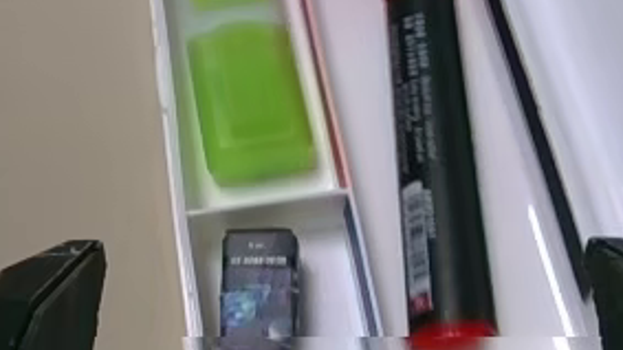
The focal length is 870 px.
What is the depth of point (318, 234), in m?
0.197
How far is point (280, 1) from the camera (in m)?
0.220
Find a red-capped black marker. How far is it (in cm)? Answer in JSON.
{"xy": [439, 201], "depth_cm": 18.7}
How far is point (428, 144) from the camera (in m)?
0.194
